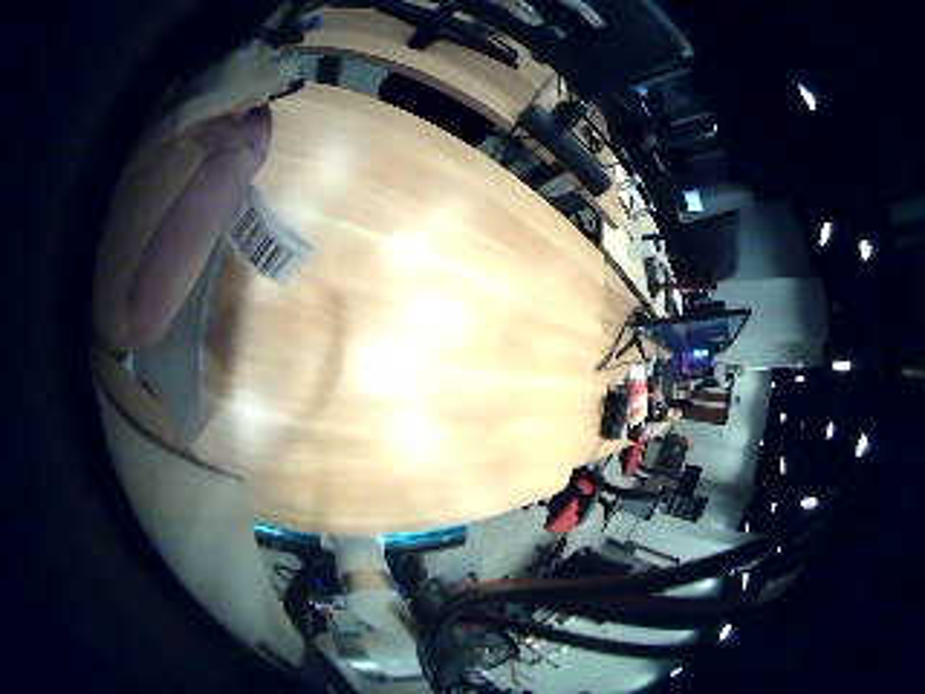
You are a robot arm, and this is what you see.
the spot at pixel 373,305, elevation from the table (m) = 0.000
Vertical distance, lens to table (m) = 0.310
